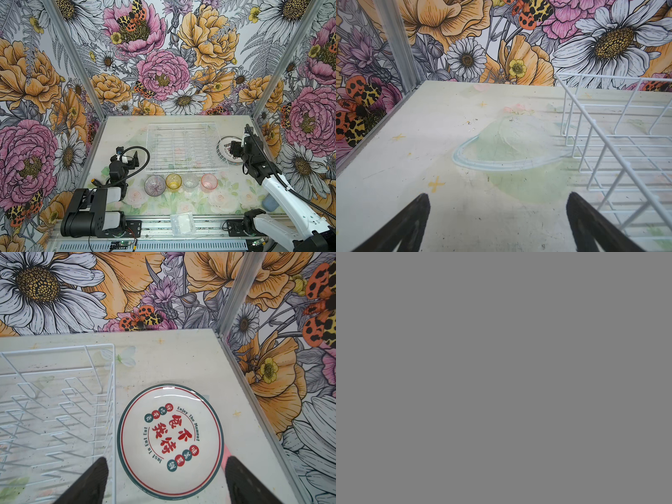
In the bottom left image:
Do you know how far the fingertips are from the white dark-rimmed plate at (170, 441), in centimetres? 19.7 centimetres
